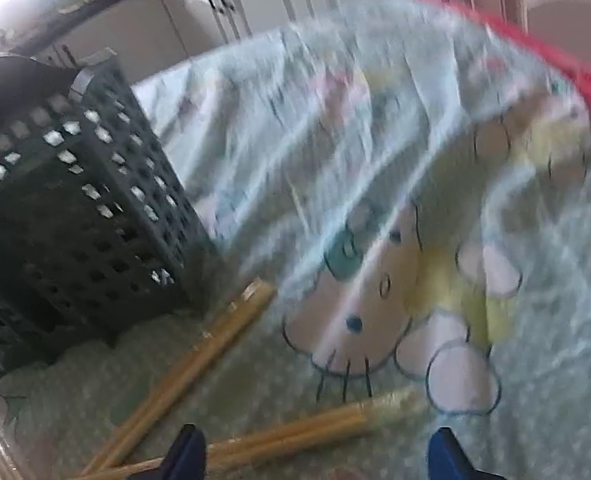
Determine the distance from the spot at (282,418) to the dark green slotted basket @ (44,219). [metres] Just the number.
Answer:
0.133
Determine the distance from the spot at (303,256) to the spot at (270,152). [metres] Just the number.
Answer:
0.114
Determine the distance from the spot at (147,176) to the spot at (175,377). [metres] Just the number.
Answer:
0.091
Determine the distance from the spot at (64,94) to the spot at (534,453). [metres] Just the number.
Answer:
0.266
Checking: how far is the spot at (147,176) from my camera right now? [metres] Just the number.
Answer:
0.186
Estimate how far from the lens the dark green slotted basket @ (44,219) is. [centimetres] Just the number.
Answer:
16.4
